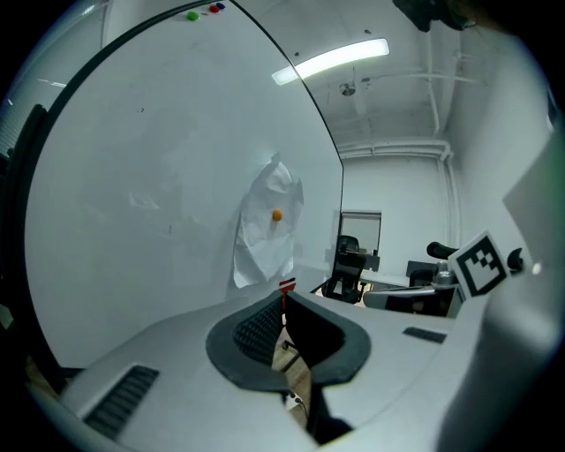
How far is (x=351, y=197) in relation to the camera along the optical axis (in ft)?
8.00

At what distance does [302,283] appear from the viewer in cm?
49.1

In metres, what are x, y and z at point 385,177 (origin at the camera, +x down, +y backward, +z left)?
(-0.933, -2.063, -1.934)

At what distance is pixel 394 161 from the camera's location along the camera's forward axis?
1.97 metres

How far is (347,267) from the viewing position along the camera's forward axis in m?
1.47

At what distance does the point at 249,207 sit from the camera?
25.4 cm

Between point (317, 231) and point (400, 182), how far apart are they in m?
2.51

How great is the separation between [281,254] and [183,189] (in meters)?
0.27

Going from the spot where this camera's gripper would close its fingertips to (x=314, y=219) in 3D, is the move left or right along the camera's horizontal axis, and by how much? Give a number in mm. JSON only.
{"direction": "right", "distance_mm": 123}

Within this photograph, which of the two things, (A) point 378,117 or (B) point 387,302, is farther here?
(A) point 378,117

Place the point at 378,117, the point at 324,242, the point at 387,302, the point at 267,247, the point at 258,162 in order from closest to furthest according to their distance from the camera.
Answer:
1. the point at 387,302
2. the point at 258,162
3. the point at 267,247
4. the point at 324,242
5. the point at 378,117

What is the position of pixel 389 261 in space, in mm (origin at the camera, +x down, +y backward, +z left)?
(584, -1811, -1763)

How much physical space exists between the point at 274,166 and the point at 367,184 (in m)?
2.67

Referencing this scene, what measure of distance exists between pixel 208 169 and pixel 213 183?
0.02 metres

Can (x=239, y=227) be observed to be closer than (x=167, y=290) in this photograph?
No

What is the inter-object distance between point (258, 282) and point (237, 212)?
16.1 centimetres

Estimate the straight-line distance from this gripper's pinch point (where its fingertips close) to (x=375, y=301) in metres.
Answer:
0.13

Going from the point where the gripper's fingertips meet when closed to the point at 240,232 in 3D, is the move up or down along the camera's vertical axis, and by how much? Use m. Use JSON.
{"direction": "up", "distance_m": 0.042}

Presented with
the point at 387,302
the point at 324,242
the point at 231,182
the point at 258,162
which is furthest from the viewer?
the point at 324,242

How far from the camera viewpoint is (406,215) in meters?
1.76

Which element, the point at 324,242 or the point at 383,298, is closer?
the point at 383,298

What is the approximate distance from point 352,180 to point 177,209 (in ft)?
9.70

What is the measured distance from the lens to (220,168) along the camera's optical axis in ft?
0.64

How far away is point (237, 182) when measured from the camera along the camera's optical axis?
0.742 ft

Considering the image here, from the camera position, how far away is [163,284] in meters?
0.14

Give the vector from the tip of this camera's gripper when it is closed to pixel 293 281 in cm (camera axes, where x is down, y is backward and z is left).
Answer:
(13.3, -32.1, -2.9)

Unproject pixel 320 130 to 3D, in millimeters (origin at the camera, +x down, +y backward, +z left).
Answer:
(-473, -557, -187)
